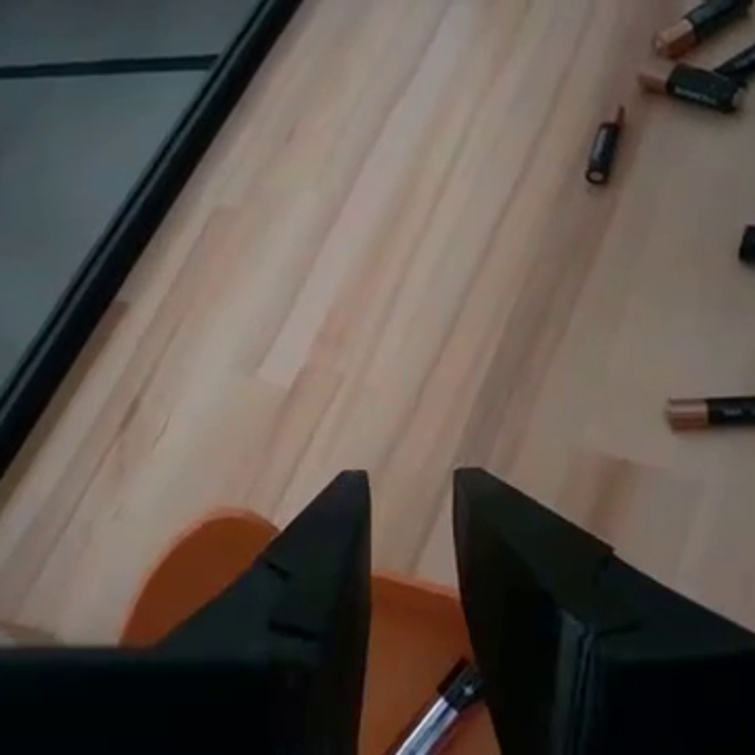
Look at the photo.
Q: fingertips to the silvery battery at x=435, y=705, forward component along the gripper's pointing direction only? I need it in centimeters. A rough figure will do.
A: About 8 centimeters, forward only.
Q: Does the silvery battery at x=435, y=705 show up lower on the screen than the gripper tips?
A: Yes.
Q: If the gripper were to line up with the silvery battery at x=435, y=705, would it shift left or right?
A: Right.
